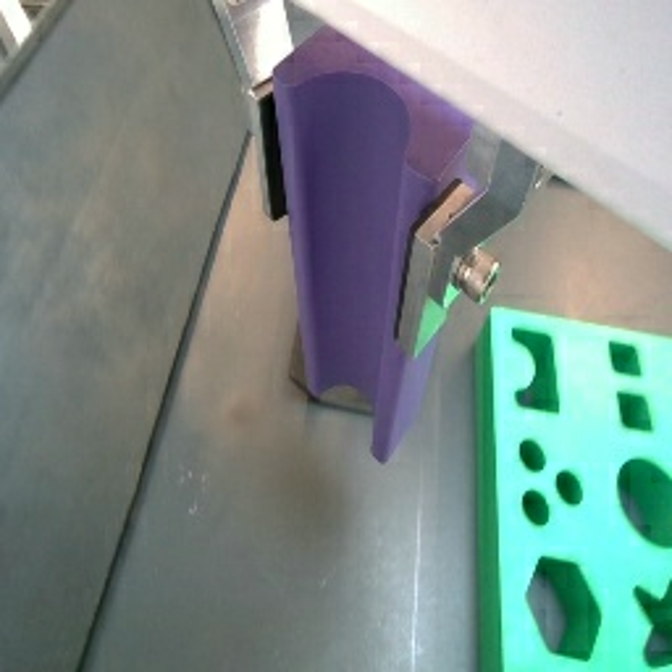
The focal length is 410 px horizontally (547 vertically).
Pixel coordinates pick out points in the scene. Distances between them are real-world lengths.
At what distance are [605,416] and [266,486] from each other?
295 millimetres

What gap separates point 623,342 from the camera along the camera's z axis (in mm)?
374

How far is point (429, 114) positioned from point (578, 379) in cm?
31.9

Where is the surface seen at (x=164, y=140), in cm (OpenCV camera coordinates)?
(-17.8, -15.9, 44.0)

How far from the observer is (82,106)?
0.381 meters

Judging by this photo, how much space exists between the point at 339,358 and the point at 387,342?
0.050 meters

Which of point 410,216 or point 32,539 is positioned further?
point 32,539

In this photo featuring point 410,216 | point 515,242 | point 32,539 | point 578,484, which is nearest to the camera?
point 410,216

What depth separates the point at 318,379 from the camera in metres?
0.223

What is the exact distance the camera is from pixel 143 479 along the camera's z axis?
36.7 cm

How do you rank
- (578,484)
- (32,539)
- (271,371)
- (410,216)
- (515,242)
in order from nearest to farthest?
1. (410,216)
2. (32,539)
3. (578,484)
4. (271,371)
5. (515,242)

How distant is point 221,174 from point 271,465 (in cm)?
27.4

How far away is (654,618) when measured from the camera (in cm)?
31.5

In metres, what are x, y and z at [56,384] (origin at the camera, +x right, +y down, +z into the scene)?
(-0.218, 0.029, 0.326)

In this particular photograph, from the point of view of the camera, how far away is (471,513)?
361 millimetres

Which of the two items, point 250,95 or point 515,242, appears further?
point 515,242

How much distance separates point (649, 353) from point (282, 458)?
34.2cm

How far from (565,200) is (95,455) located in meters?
0.554

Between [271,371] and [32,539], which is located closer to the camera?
[32,539]

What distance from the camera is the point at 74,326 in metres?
0.343

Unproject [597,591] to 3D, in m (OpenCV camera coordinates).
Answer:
(0.193, 0.138, 0.292)

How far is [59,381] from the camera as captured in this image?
12.88 inches

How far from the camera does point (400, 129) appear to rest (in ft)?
0.395
